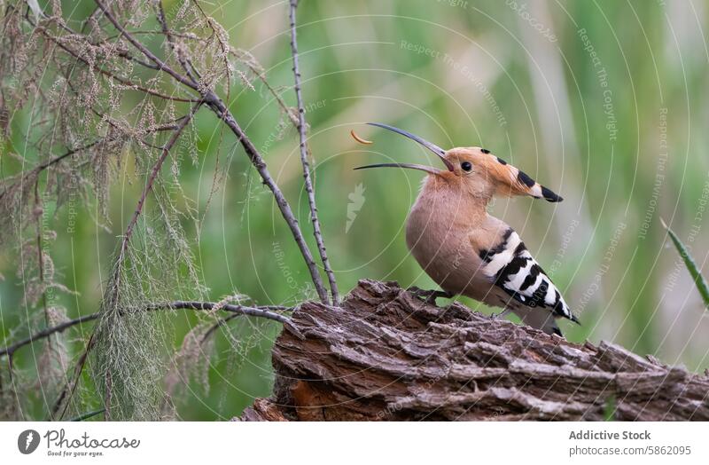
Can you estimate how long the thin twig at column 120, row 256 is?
9.0 in
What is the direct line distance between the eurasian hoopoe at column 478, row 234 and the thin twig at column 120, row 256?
9.8 in
